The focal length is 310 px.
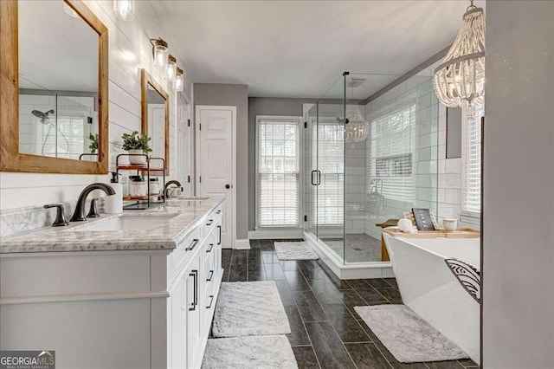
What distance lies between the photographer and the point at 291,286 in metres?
3.04

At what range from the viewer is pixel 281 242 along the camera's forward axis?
5.12m

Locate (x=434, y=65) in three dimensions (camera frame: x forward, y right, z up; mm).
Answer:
(3555, 1822, 1380)

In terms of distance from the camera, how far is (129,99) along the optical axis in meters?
2.14

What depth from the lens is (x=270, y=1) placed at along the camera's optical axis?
8.18 ft

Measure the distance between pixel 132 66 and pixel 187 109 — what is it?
2172mm

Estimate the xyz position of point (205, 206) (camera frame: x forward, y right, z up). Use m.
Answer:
(2.03, -0.47, -0.15)

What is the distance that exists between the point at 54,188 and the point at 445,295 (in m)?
2.33

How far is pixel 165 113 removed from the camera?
3002 millimetres

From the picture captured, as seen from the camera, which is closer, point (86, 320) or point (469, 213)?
point (86, 320)

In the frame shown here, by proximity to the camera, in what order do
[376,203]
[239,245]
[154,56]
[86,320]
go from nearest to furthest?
[86,320], [154,56], [376,203], [239,245]

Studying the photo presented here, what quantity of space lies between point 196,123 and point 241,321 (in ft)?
10.4

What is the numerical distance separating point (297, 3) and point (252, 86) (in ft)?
7.60

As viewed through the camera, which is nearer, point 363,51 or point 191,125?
point 363,51

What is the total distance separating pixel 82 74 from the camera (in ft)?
5.03

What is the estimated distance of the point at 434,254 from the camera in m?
2.16

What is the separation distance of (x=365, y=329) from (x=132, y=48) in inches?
102

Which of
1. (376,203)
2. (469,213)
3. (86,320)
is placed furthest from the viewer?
(376,203)

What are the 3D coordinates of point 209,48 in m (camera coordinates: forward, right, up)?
(3.41, -0.76, 1.52)

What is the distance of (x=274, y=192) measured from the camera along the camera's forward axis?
18.0 ft

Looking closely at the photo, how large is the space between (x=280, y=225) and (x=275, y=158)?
3.97 feet

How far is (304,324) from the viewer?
88.3 inches
